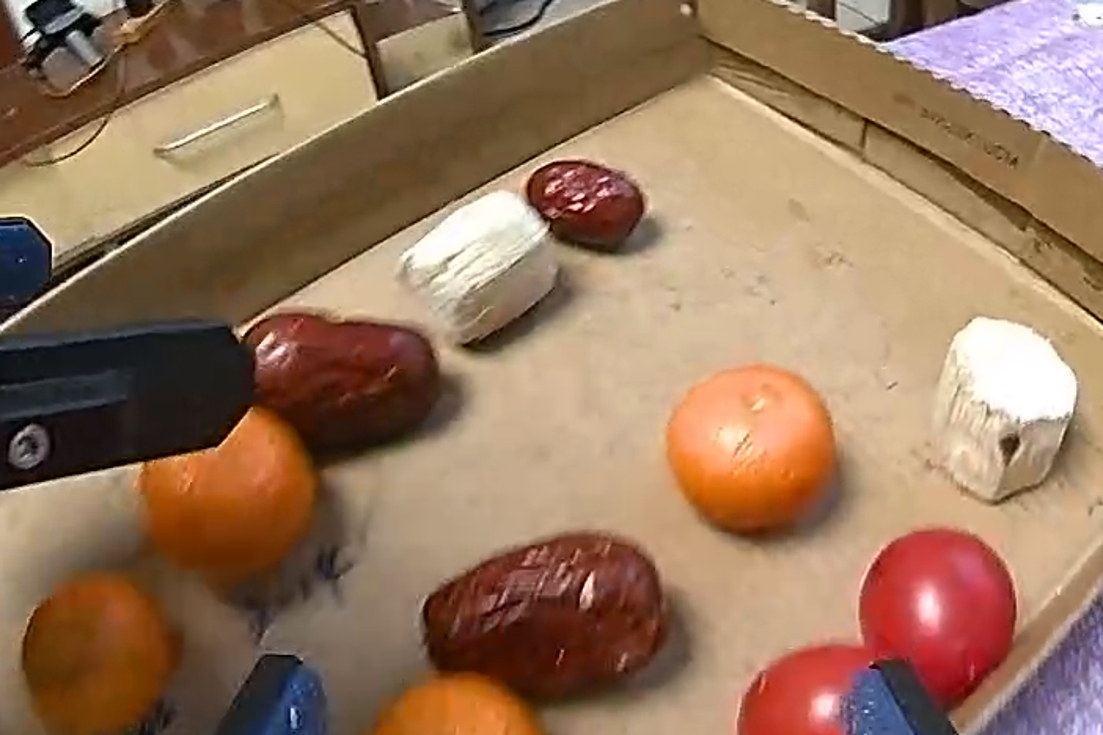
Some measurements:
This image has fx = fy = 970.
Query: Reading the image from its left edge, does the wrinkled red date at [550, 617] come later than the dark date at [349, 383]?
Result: yes
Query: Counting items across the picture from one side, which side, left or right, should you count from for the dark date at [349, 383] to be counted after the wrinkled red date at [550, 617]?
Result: right
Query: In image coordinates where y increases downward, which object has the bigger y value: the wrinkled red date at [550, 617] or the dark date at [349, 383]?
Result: the wrinkled red date
